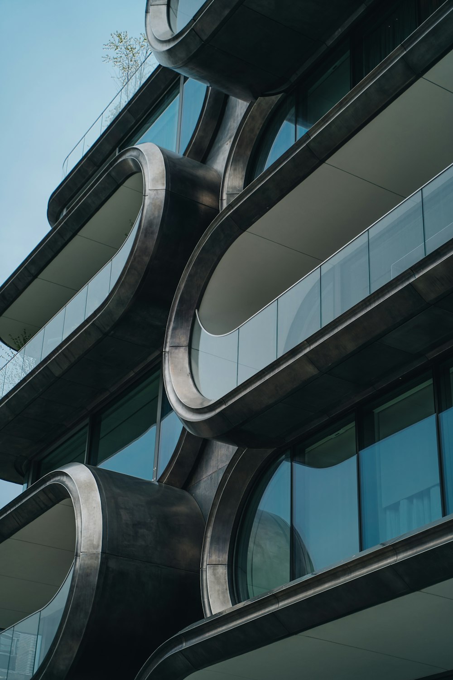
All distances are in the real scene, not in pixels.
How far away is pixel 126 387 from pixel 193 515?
16.8 ft

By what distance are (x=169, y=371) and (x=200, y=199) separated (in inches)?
179

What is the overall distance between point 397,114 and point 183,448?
7.51 m

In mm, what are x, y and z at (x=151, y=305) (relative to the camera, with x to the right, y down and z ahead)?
(-1538, -711, 18250)

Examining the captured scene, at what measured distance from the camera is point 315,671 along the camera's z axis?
12.2m

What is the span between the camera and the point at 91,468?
1596 cm

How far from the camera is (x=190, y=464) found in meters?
17.1

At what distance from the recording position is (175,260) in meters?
18.0

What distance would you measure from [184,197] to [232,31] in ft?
11.5

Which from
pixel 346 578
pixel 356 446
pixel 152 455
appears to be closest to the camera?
pixel 346 578

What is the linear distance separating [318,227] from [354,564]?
678 centimetres

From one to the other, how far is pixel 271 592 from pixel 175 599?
4424 millimetres

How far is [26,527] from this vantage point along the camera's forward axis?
18.2 metres

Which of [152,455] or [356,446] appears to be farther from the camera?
[152,455]

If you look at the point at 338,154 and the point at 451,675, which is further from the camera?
the point at 338,154

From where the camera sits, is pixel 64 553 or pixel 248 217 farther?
pixel 64 553

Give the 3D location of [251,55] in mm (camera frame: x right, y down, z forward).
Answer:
(468, -5293, 16562)

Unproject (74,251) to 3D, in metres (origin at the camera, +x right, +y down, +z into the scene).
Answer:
(-3.95, -2.29, 23.14)

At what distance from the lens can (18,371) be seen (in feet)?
74.1

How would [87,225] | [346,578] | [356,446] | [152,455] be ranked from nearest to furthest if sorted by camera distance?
1. [346,578]
2. [356,446]
3. [152,455]
4. [87,225]

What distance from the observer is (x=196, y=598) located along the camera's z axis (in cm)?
1548

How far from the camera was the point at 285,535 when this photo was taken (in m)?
13.9

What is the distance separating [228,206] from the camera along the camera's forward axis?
15.3 m
